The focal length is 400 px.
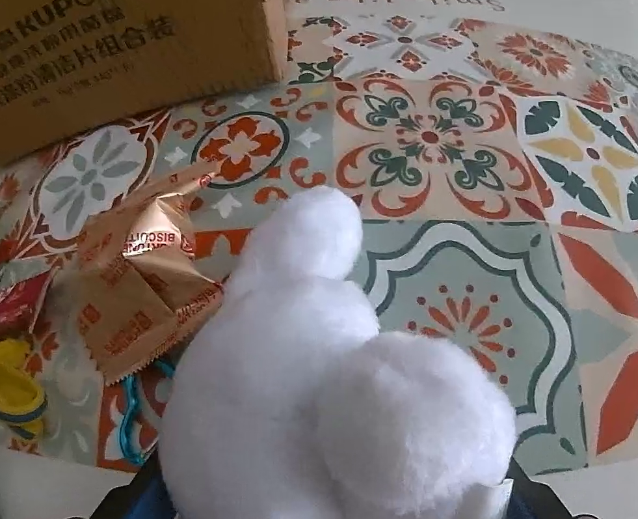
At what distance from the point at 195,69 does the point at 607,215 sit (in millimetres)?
216

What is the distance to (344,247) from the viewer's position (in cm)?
12.0

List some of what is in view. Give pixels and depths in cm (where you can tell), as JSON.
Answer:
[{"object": "biscuit packet", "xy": [146, 283], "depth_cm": 12.5}, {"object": "cardboard box", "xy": [101, 17]}, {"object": "white plush toy", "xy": [322, 419], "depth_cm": 7.4}]

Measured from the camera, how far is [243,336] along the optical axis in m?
0.086

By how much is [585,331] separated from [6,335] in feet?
0.816

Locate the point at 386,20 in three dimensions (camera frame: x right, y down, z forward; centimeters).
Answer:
(4.5, -17.2, 24.6)

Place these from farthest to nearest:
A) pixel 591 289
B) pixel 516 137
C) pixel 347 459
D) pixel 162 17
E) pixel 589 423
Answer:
pixel 516 137 → pixel 162 17 → pixel 591 289 → pixel 589 423 → pixel 347 459

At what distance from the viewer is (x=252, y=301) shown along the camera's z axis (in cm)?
9.4

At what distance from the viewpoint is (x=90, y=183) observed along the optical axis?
0.644 feet

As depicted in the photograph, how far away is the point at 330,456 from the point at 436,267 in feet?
0.307

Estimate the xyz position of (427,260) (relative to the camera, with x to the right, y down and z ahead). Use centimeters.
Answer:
(4.1, 0.0, 14.9)

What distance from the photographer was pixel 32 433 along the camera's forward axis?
12.0 centimetres

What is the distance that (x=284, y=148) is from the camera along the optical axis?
7.32 inches

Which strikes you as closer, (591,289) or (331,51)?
(591,289)

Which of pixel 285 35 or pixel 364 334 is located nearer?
pixel 364 334

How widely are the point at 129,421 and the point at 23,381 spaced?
0.054 m

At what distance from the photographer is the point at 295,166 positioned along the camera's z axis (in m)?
0.179

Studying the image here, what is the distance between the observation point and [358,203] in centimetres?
16.5
